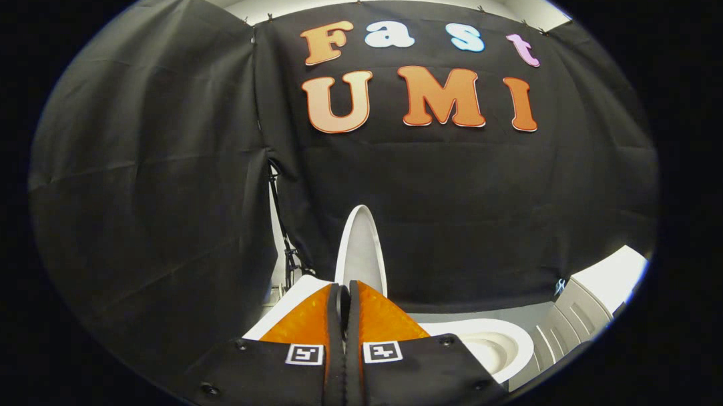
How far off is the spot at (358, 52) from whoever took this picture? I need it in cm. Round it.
About 89 centimeters.
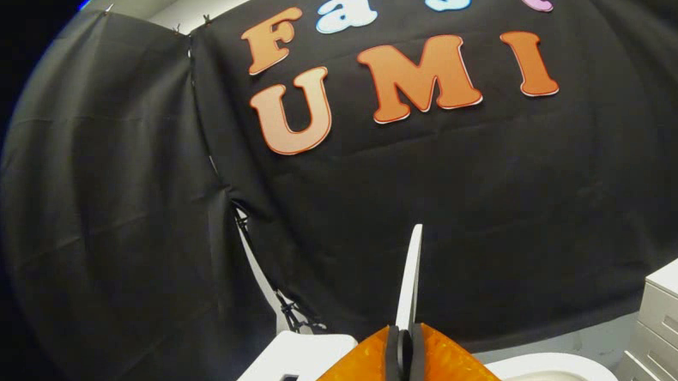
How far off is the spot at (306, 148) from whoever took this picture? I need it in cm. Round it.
About 112 centimeters.
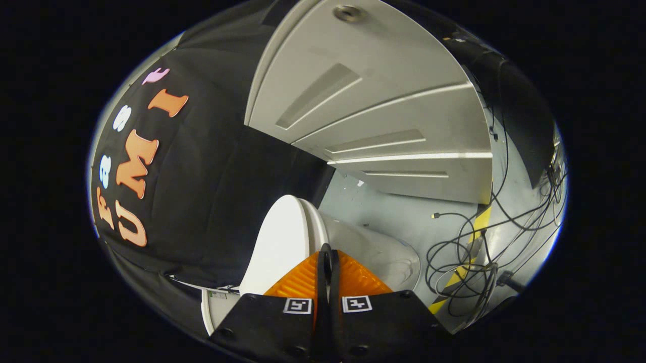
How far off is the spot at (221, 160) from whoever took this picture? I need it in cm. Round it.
About 83 centimeters.
